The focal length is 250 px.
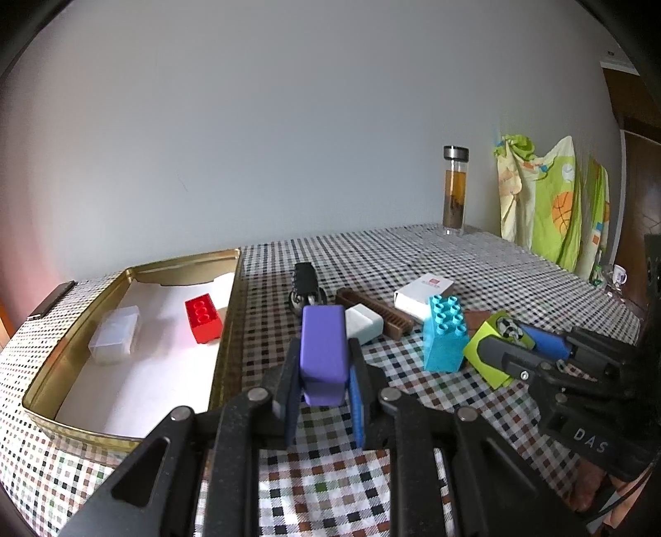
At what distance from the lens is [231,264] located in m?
0.33

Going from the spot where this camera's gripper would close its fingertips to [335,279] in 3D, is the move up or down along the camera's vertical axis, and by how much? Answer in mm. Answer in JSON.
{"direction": "up", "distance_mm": 39}

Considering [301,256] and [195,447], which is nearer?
[195,447]

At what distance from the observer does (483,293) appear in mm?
291

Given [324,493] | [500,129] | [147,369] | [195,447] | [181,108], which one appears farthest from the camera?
[500,129]

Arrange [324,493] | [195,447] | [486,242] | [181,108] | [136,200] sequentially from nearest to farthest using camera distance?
[195,447] < [324,493] < [181,108] < [136,200] < [486,242]

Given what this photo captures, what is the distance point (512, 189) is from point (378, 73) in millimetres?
493

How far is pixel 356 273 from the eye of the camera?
0.36m

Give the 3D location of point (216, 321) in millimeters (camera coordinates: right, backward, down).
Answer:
(-99, -217, 37)

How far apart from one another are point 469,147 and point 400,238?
15.11 inches

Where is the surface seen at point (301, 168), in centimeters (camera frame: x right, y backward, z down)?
(-4.4, -47.4, -22.9)

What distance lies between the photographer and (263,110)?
0.40m

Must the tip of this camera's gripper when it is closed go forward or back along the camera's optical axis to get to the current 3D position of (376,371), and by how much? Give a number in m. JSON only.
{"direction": "back", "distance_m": 0.037}

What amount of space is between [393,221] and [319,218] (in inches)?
7.38

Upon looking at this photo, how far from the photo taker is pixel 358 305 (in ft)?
0.80

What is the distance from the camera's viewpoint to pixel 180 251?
47.1cm

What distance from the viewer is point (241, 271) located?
0.29m

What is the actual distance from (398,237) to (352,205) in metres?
0.12

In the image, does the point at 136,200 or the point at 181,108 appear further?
the point at 136,200

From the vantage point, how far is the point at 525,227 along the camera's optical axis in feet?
1.94

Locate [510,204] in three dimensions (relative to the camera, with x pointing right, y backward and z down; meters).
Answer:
(0.542, -0.556, -0.225)

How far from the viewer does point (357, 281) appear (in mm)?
338

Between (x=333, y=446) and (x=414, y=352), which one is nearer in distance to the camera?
(x=333, y=446)

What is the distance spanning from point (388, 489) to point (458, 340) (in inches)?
4.61

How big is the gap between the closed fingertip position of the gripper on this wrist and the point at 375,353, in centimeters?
9.8

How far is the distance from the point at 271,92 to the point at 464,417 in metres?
0.55

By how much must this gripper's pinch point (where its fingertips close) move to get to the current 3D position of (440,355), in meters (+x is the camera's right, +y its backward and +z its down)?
(0.092, -0.047, 0.023)
